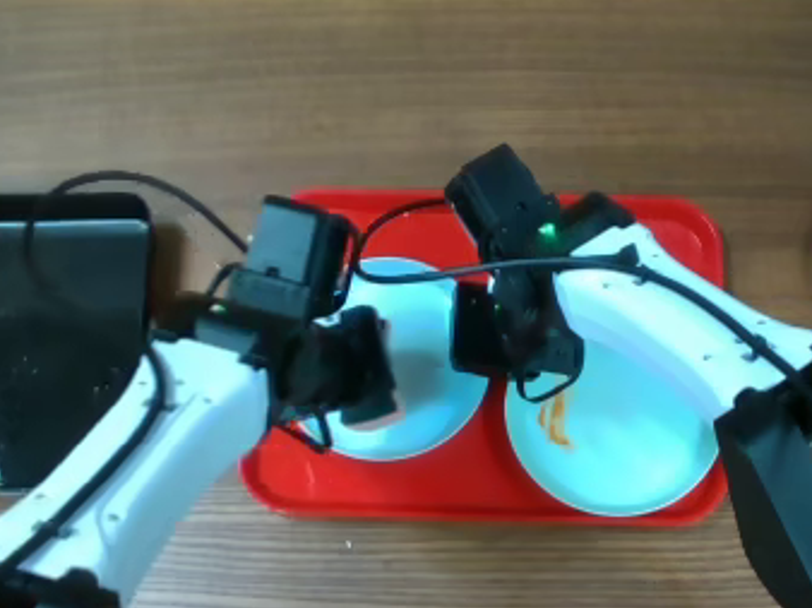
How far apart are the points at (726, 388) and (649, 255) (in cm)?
12.7
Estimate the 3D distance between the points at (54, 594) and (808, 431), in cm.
35.5
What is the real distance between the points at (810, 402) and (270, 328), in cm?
28.8
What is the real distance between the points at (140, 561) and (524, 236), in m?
0.309
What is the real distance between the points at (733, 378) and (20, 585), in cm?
33.1
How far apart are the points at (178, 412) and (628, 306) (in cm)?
24.4
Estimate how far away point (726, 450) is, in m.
0.512
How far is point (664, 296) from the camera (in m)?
0.591
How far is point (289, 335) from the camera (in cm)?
61.9
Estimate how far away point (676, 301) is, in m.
0.585
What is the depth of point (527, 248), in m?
0.667
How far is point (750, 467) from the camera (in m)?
0.497
